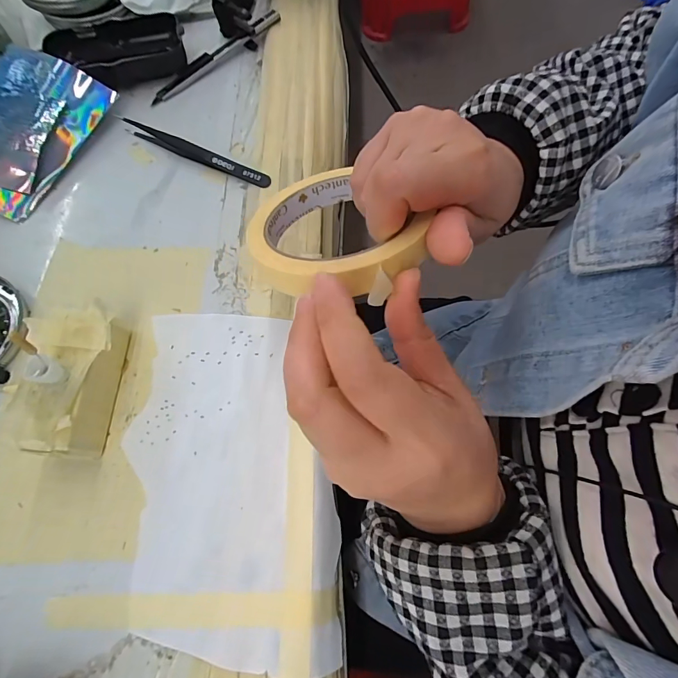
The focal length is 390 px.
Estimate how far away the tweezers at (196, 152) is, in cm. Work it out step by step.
Opposite edges: (123, 121), (270, 184)
Actual span across the line of sight ≈ 12.0 cm
Span in the image = √((270 - 123)² + (184 - 121)²) = 160 px
Distance from the camera = focal length · actual span / span in the image = 390 · 12.0 / 160 = 29.2 cm
